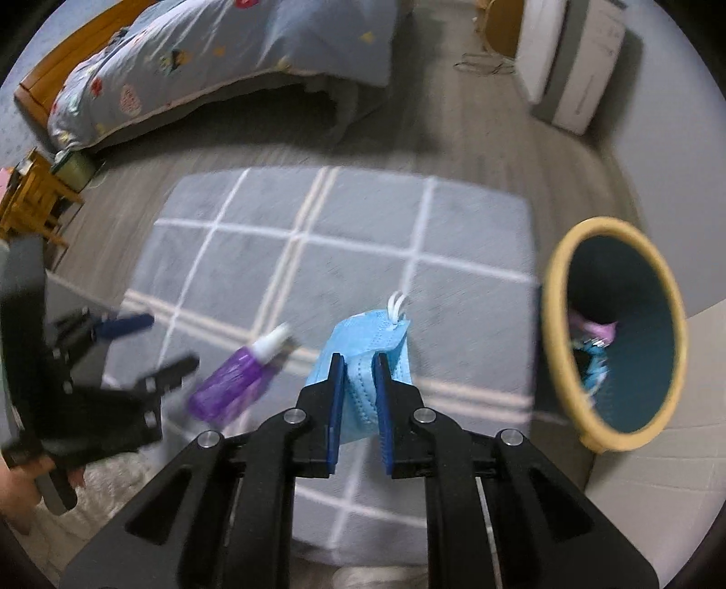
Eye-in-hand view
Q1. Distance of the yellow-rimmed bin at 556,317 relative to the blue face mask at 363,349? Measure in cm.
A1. 18 centimeters

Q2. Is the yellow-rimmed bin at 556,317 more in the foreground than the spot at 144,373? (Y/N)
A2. Y

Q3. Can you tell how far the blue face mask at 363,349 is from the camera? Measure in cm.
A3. 14 centimeters

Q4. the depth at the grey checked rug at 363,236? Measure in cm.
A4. 28 centimeters

